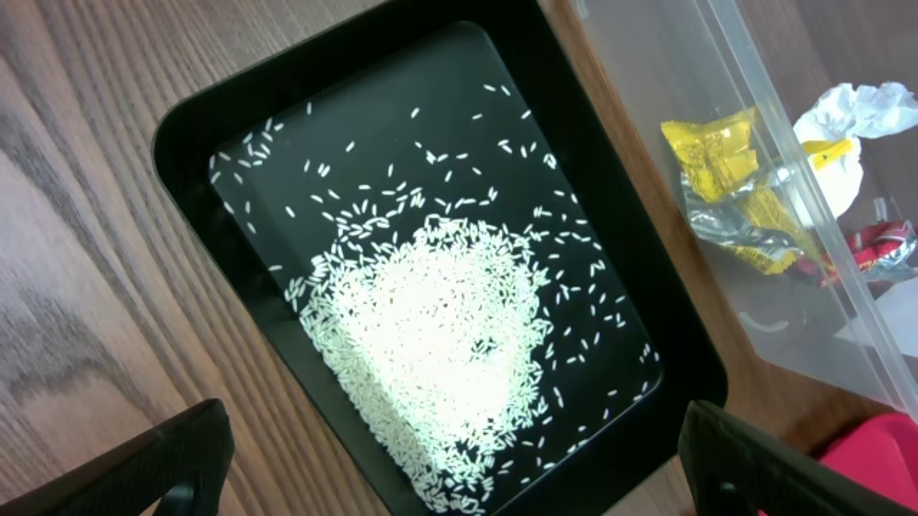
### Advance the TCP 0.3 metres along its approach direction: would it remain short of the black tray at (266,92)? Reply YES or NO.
NO

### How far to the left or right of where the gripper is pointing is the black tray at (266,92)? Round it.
Maybe 9 centimetres left.

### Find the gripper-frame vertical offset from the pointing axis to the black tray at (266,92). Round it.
Move 5 centimetres up.

